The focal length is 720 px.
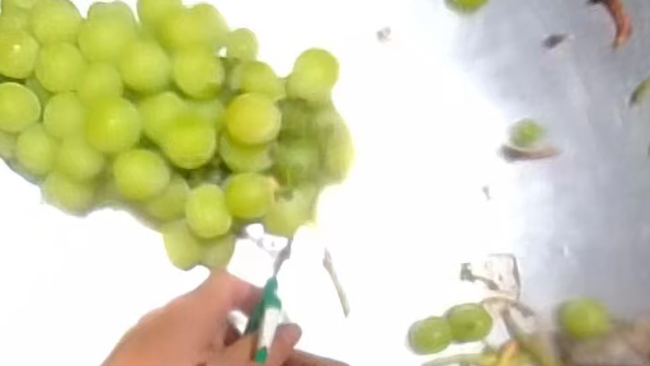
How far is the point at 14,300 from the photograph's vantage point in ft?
1.340

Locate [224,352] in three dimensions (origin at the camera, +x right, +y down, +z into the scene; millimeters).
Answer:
(-43, 72, 297)

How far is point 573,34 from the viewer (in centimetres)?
51.1

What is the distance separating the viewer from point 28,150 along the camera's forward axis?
14.07 inches

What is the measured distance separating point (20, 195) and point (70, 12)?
0.119m

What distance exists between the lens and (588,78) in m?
0.511

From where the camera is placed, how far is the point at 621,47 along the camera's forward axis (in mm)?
510

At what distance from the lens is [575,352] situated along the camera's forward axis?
46.1 cm

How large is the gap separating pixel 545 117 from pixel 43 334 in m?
0.353

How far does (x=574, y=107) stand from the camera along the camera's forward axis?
509mm

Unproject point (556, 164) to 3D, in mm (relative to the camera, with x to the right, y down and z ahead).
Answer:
(149, -9, 507)

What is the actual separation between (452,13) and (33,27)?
10.72 inches

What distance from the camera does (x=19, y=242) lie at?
0.412m

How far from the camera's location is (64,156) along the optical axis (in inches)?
13.61

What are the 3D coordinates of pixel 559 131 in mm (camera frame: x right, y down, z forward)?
(150, -30, 509)
